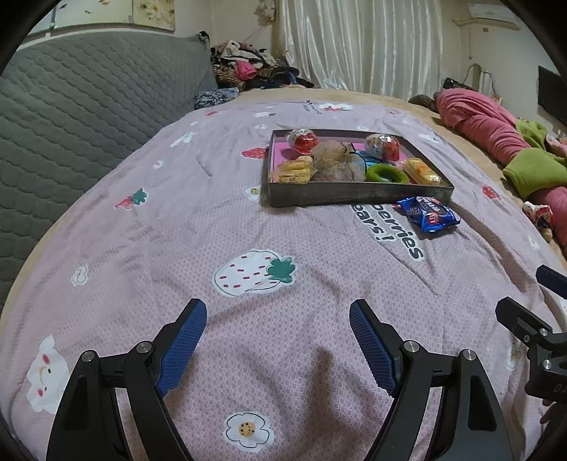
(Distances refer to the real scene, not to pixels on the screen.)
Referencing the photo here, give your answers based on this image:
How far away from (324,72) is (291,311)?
2605mm

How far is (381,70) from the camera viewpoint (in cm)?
182.1

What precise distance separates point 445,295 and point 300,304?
0.468 ft

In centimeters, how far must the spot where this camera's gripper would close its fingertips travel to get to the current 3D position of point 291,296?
5.4

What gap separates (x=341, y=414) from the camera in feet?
0.351

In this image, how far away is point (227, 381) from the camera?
12.9 cm

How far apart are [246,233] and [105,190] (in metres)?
0.342

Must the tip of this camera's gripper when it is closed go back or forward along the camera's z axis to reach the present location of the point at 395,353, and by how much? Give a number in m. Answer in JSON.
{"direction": "back", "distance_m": 0.063}

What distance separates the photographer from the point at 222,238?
238 millimetres

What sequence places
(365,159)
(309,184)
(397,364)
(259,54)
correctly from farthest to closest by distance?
(259,54) > (365,159) > (309,184) > (397,364)

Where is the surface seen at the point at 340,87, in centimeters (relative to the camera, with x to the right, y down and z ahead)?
(69.0, -177.2, 197.2)

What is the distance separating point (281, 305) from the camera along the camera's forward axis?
177 mm

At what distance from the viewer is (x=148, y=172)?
0.377m

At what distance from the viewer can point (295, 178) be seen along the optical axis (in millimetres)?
256

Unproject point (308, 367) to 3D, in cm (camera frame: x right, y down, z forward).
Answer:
(2.0, 8.7, 13.5)

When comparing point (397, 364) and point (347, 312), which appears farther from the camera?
point (347, 312)

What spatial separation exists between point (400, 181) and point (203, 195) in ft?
0.995

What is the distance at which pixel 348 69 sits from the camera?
182.9 centimetres

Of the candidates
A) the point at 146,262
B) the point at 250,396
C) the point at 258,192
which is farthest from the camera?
the point at 258,192

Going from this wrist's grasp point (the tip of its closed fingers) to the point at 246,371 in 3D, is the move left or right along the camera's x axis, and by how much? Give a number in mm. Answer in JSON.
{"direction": "left", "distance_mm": 24}

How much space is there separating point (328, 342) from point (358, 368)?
0.031 metres

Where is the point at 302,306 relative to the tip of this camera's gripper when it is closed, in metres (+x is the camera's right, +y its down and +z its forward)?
(0.019, 0.018, 0.045)

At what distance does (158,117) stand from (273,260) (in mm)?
886

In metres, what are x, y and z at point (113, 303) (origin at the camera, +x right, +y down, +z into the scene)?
(-0.171, 0.062, 0.171)

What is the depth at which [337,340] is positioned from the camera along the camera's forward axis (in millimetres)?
151

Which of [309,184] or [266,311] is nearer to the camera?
[266,311]

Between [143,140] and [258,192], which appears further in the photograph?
[143,140]
